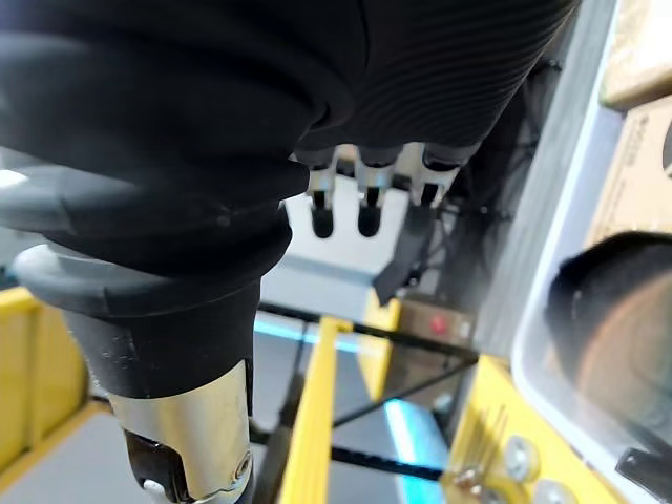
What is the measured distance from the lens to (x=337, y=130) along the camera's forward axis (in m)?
0.088

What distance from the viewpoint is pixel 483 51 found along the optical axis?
64 mm

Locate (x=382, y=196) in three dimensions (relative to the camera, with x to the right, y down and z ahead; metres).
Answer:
(0.029, -0.038, 0.177)

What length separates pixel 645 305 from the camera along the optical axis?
246 millimetres

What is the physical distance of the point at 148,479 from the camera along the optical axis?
0.290ft

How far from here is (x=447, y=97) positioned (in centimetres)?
7.6

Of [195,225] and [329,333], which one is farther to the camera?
[329,333]

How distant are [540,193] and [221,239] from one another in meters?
1.370

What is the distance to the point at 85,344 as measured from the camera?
2.73 inches

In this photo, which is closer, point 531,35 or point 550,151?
point 531,35

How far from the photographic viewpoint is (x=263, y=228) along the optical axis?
2.78 inches

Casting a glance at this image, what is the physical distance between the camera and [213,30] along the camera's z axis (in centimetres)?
4.5

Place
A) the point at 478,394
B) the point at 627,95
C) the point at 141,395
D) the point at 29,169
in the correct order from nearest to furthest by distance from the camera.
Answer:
the point at 29,169
the point at 141,395
the point at 627,95
the point at 478,394

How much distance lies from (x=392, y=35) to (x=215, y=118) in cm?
3.6

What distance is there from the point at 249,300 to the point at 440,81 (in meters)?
0.068

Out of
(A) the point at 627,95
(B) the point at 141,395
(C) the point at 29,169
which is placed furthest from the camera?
(A) the point at 627,95

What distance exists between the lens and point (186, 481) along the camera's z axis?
8.9cm

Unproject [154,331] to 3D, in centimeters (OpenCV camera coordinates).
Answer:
(-3.8, 1.4, 6.9)

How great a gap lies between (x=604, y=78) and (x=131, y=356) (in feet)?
1.373

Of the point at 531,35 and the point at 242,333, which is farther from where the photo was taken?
the point at 242,333

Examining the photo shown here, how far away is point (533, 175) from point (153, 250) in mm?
1454

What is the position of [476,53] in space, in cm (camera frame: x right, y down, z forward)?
(2.9, -4.3, 6.4)

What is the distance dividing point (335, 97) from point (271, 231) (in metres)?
0.032
